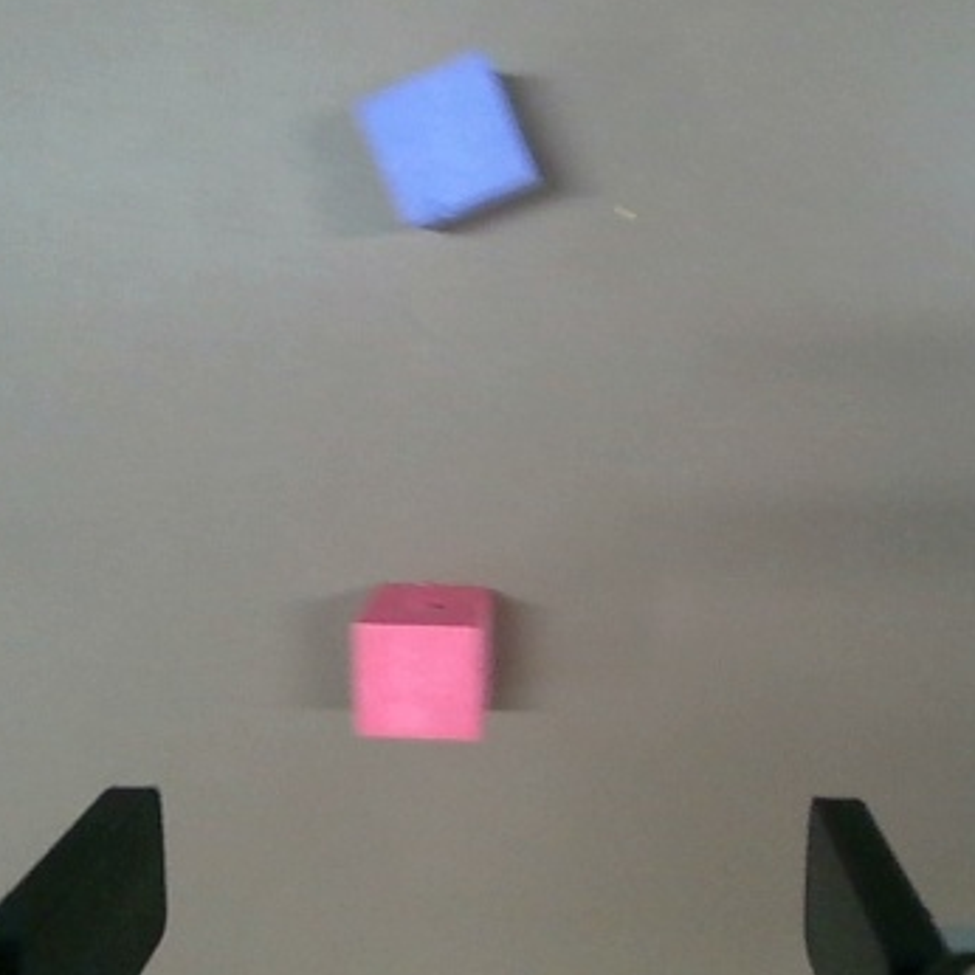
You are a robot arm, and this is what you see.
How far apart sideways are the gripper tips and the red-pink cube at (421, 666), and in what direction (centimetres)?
left by 5.5 centimetres

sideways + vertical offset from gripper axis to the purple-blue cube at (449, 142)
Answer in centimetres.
left by 3.7 centimetres and up by 16.7 centimetres

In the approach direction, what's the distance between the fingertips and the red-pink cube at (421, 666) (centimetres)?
35.7 centimetres

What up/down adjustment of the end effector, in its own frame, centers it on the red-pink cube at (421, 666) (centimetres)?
down by 7.5 centimetres

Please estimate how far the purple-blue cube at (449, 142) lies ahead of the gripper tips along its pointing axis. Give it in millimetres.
331 millimetres

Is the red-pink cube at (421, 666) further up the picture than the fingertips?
yes

